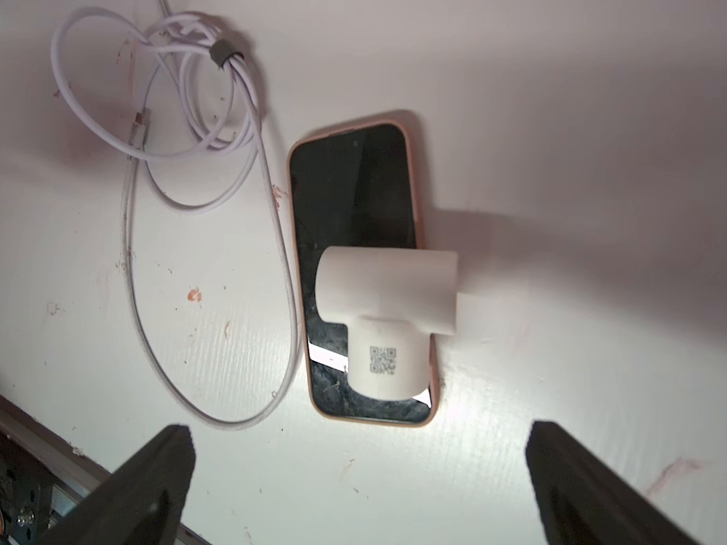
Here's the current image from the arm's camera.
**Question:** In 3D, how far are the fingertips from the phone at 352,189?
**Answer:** About 12.9 centimeters.

